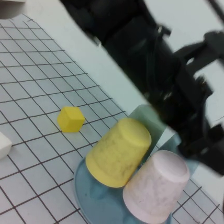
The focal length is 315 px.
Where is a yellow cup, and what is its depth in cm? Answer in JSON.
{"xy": [117, 152], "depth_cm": 38.4}
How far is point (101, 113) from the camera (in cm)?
63.1
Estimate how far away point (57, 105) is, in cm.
58.0
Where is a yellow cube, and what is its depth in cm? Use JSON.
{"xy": [70, 119], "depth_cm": 51.7}
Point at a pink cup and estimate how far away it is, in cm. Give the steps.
Location: (158, 186)
Edge pixels: (136, 173), (177, 200)
Span in the image = sqrt((177 - 136)^2 + (200 - 173)^2) = 49 px
True span: about 5.7 cm
Distance from the camera = focal length * true span / span in the image = 315 * 5.7 / 49 = 36.6 cm
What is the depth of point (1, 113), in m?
0.49
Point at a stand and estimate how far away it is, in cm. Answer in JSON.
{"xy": [86, 183], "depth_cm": 46.3}
